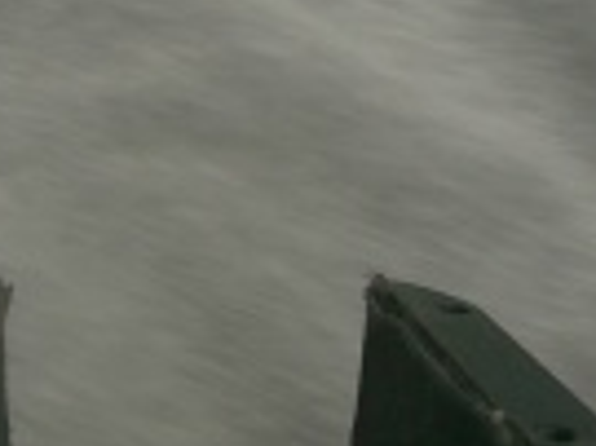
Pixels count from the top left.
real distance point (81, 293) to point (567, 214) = 9 cm
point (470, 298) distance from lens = 18 cm
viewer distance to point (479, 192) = 19 cm
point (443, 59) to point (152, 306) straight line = 9 cm
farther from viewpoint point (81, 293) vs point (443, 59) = point (443, 59)
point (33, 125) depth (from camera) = 20 cm
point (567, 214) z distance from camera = 19 cm
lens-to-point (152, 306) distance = 17 cm
